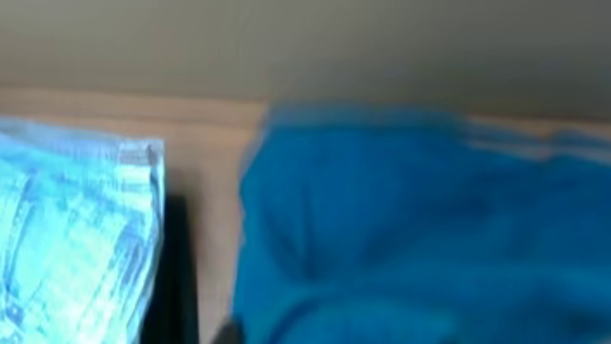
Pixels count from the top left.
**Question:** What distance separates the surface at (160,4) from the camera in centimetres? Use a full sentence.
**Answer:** The surface at (160,4) sits 42.8 centimeters from the camera.

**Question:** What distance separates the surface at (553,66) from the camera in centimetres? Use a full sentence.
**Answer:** The surface at (553,66) sits 49.6 centimeters from the camera.

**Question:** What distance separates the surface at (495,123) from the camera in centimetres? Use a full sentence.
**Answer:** The surface at (495,123) sits 57.7 centimeters from the camera.

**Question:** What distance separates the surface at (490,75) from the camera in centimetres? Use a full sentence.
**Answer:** The surface at (490,75) sits 51.1 centimeters from the camera.

